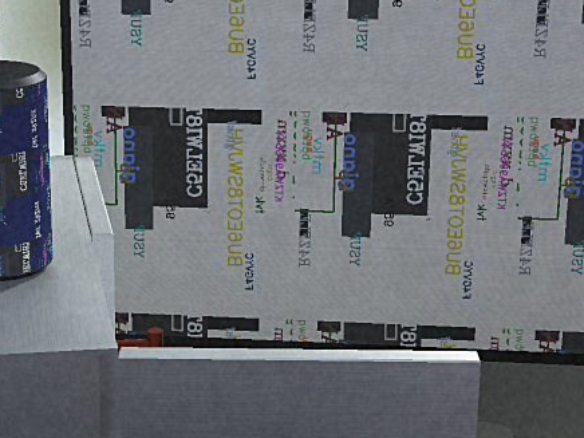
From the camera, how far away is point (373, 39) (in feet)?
4.31

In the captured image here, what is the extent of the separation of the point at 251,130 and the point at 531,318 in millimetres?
293

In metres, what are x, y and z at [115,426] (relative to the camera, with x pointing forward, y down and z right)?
(0.850, 0.113, -0.096)

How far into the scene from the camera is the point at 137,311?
1401mm

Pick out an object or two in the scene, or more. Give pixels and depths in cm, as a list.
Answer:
- monitor (427, 145): 133.8 cm

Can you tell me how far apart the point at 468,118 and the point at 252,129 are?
181 mm

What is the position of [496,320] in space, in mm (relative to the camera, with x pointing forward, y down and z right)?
(1382, 89, 177)

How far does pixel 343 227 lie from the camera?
1365mm

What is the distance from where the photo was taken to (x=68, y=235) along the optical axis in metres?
1.02

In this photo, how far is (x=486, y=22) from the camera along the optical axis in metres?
1.30

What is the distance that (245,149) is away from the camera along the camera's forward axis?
1349 millimetres

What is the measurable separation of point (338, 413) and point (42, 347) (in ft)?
0.53

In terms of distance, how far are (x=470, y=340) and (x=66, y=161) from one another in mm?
413

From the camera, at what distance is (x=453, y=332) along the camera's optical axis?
4.554 feet

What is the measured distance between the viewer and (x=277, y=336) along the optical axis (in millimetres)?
1400
